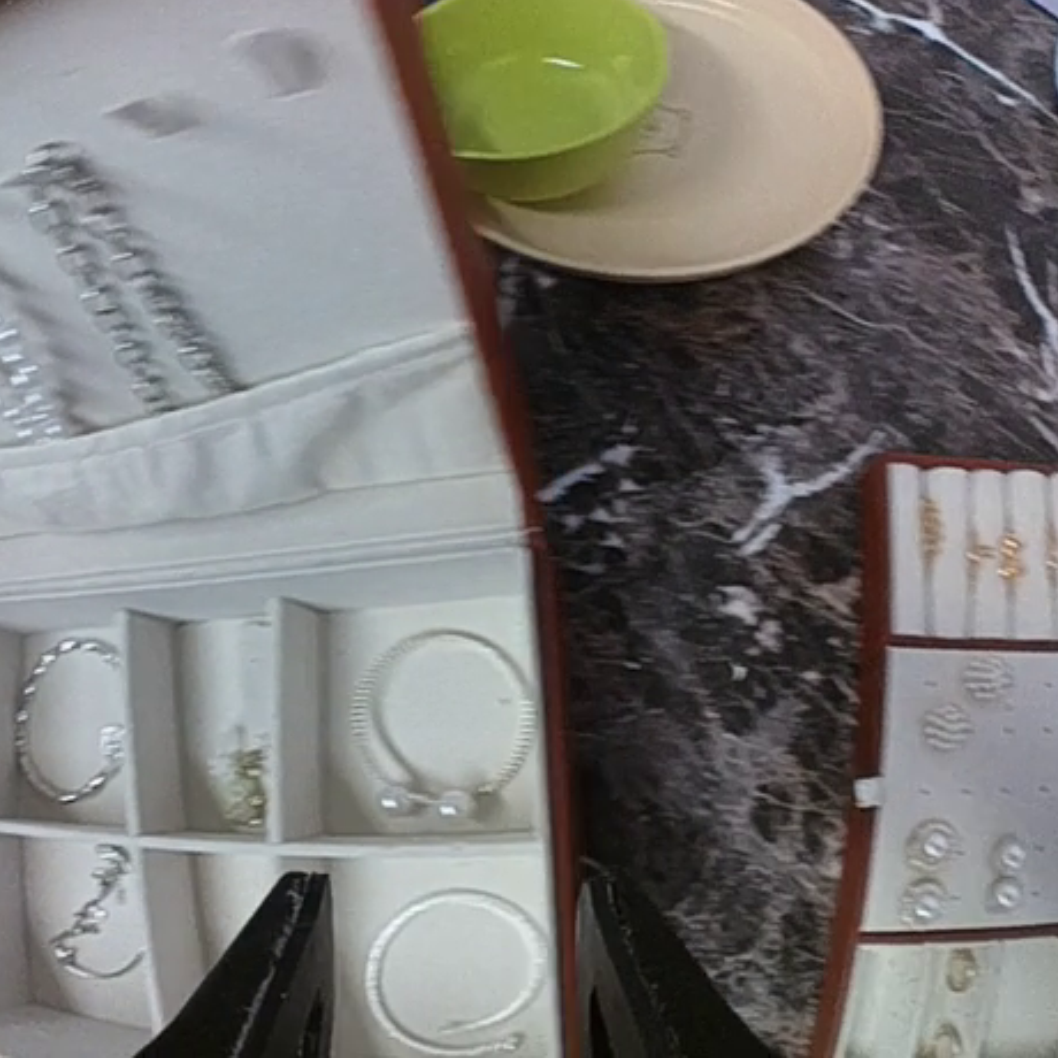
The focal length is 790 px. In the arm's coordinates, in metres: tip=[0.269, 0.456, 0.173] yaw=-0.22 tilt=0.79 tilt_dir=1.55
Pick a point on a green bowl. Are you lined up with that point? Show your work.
Green bowl: at (548, 70)
Going straight down, the gripper lands at: (536, 839)
Error right in the picture ≈ 0.015 m
Error up in the picture ≈ 0.301 m
Picture right, in the arm's axes = (cos(yaw), sin(yaw)) = (cos(-0.22), sin(-0.22)) = (0.976, -0.218)
Picture up, in the arm's axes = (-sin(yaw), cos(yaw)) = (0.218, 0.976)
Move = error right × picture right + error up × picture up = 0.015 × (0.976, -0.218) + 0.301 × (0.218, 0.976) = (0.080, 0.291) m
Target = tip + move = (0.269, 0.456) + (0.080, 0.291) = (0.349, 0.747) m
Length of the move = √(0.080² + 0.291²) = 0.302 m
Lined up (within 0.02 m)? 0.302 ≥ 0.02, so no
